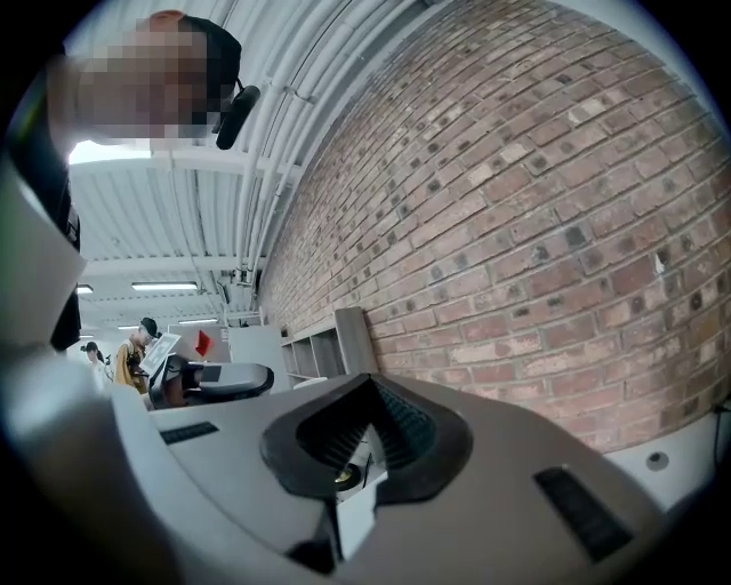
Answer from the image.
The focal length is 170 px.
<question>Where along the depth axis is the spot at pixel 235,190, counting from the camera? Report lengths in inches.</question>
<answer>Roughly 55.1 inches from the viewpoint.</answer>
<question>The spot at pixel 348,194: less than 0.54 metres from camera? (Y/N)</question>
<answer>N.</answer>
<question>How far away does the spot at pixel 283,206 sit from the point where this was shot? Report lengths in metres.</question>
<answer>1.563 metres.</answer>
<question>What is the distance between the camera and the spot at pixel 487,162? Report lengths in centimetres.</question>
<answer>Depth: 30.9 centimetres.</answer>
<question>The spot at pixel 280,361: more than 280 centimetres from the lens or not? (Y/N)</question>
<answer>N.</answer>
